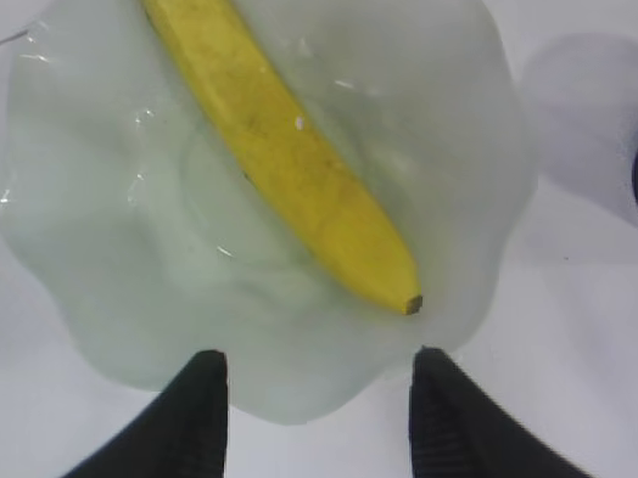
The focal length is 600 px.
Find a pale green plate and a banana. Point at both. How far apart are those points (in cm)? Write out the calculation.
Pale green plate: pixel (138, 269), depth: about 27.5 cm
Banana: pixel (284, 159), depth: about 26.1 cm
Offset in the image plane: about 8.3 cm
Depth offset = 27.5 - 26.1 = 1.4 cm
Total distance = sqrt(offset in the image plane^2 + depth offset^2) = sqrt(8.3^2 + 1.4^2) = 8.4 cm
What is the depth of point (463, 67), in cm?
26.1
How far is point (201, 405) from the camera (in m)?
0.10
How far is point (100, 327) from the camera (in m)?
0.24
